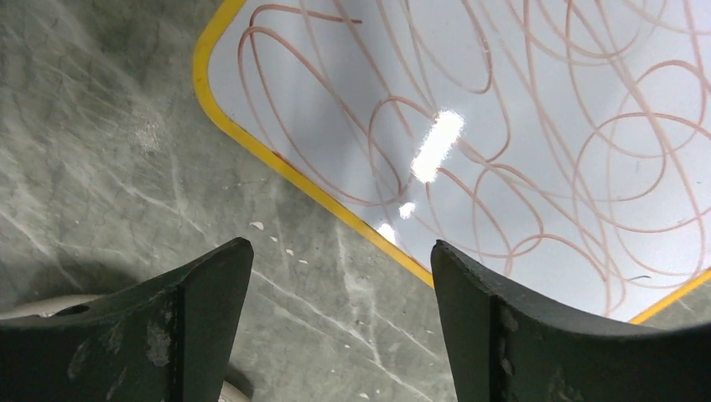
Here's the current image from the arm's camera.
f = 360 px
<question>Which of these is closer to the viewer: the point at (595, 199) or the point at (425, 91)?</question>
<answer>The point at (425, 91)</answer>
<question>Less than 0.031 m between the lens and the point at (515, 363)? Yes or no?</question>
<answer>No</answer>
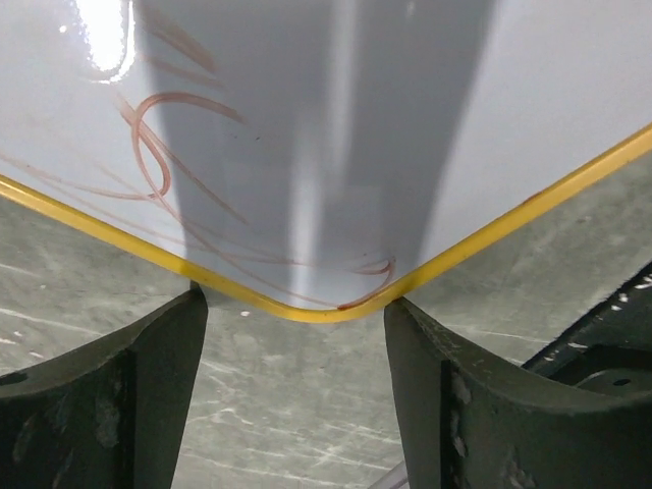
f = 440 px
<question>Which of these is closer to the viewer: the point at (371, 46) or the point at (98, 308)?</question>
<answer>The point at (371, 46)</answer>
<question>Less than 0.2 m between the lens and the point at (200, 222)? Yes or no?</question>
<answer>Yes</answer>
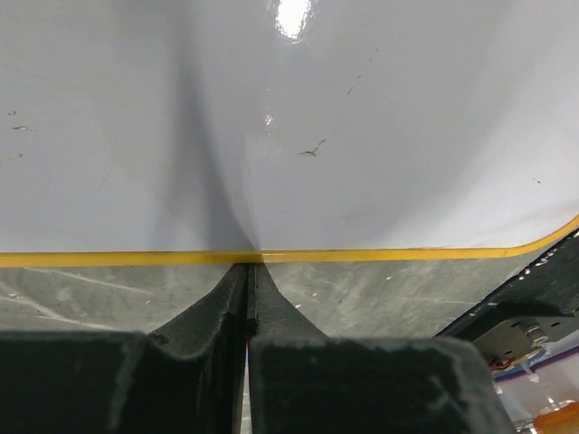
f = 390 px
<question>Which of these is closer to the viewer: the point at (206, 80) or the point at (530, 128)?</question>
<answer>The point at (206, 80)</answer>
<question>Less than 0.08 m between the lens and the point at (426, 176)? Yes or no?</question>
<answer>No</answer>
